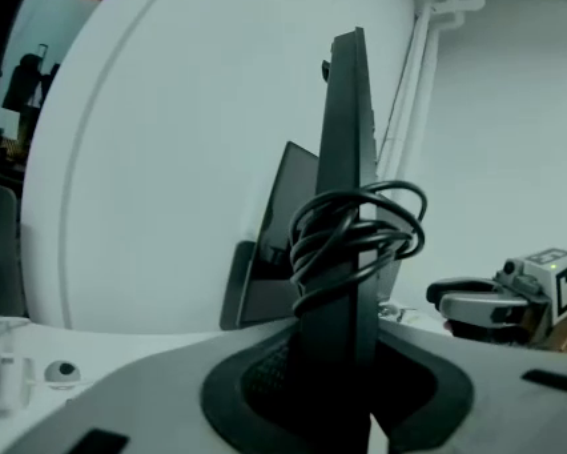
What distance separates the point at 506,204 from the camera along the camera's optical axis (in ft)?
1.909

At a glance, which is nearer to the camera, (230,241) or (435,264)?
(230,241)

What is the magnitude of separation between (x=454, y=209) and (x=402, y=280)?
469 millimetres

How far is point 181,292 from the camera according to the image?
1.680 feet

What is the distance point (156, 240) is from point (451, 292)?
56.0 cm

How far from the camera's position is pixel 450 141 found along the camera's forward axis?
79.7cm

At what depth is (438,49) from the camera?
0.829 m

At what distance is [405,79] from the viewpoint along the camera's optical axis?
77.1cm

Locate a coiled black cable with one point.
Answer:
(357, 229)

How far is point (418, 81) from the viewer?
870mm

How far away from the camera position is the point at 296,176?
1.181 ft

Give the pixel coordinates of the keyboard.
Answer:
[348, 181]

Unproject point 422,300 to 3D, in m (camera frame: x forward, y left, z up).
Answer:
(0.847, -0.700, -0.398)

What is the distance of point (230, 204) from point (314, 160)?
26.4 centimetres

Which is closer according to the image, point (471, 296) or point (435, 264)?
point (471, 296)

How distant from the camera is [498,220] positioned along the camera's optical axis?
60.9 cm

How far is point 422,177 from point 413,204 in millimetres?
168

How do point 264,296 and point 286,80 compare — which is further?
point 286,80

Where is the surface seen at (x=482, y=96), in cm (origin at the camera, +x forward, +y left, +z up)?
(64.9, -110.3, 75.8)
